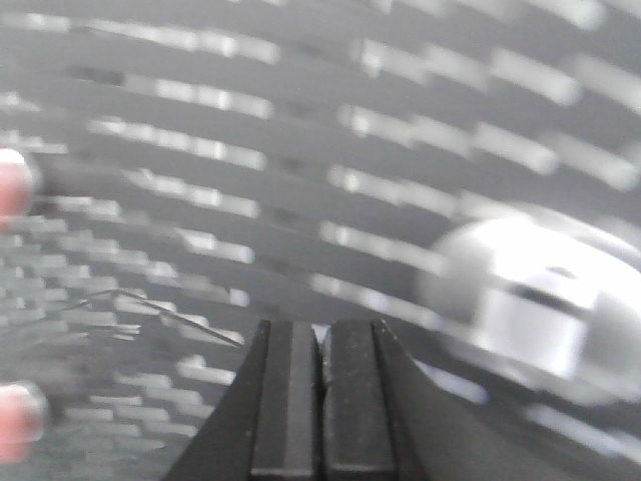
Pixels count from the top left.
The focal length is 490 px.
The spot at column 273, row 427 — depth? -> 0.074m
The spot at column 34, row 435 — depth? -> 0.241m
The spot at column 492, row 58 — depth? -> 0.129m
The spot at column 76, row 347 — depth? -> 0.227m
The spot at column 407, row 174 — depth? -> 0.147m
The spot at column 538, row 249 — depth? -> 0.126m
